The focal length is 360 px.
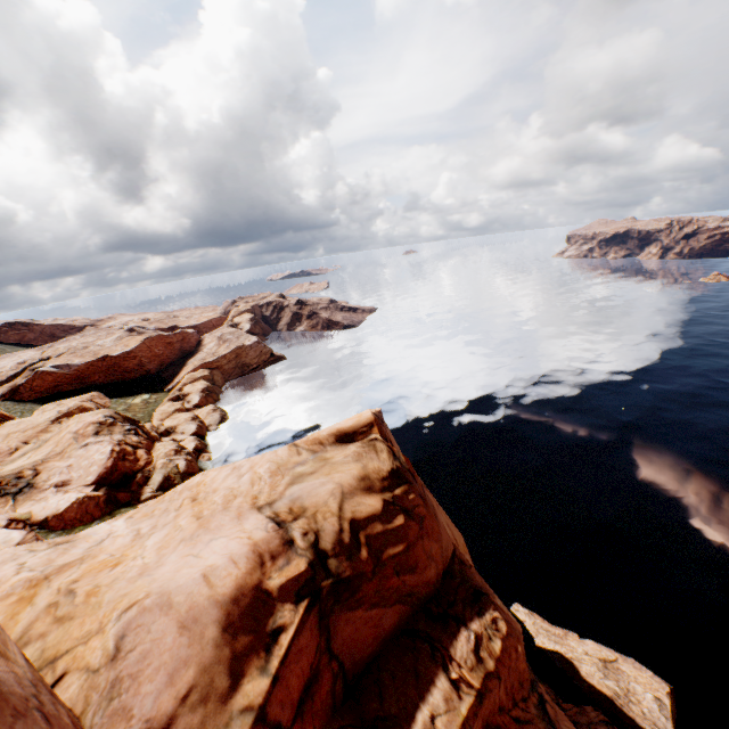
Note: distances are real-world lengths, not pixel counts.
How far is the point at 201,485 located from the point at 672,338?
8894 centimetres

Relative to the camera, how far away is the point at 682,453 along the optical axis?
1619 inches

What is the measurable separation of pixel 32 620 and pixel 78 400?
66286 millimetres

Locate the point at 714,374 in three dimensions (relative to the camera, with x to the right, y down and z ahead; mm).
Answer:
(54623, 1510, 56844)

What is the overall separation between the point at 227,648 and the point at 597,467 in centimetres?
4375

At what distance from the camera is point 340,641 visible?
10.9 metres

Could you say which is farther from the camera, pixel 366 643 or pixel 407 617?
pixel 407 617

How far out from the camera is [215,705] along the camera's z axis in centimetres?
811

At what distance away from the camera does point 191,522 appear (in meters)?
12.9

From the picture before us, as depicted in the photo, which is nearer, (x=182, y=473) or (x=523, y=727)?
(x=523, y=727)

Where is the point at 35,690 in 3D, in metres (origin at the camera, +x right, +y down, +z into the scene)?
(-4.03, 4.00, 4.46)

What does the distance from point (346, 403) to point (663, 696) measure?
4956 centimetres

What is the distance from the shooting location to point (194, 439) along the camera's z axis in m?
55.2

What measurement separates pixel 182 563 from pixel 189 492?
437 cm

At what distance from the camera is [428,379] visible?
69.2 metres

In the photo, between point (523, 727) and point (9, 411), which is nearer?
point (523, 727)

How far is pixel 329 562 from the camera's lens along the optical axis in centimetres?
1159

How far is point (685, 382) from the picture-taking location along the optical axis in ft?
183

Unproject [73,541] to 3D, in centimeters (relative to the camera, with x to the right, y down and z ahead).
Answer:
(-1007, 613, 1262)

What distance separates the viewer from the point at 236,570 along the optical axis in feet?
34.5

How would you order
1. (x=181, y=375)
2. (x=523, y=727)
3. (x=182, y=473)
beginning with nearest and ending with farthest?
1. (x=523, y=727)
2. (x=182, y=473)
3. (x=181, y=375)

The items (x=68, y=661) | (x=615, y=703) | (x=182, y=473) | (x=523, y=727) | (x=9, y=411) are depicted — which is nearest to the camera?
(x=68, y=661)

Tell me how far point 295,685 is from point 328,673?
1.35 meters
